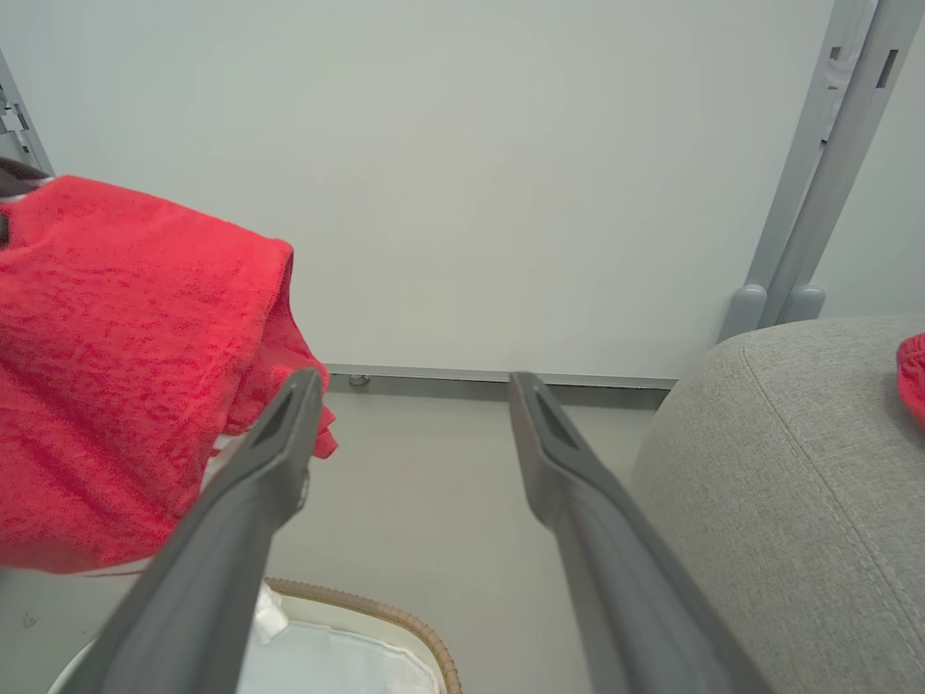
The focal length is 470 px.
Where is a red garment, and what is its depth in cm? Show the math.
Pixel: (92, 353)
Edge pixels: (42, 569), (132, 190)
Apparent span = sqrt((132 - 42)**2 + (569 - 190)**2) = 390 px
Physical span ~ 14.0 cm
Distance = focal length * physical span / apparent span = 470 * 14.0 / 390 = 16.9 cm
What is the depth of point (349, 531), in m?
0.611
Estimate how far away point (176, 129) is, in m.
0.596
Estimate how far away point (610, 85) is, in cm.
48.7
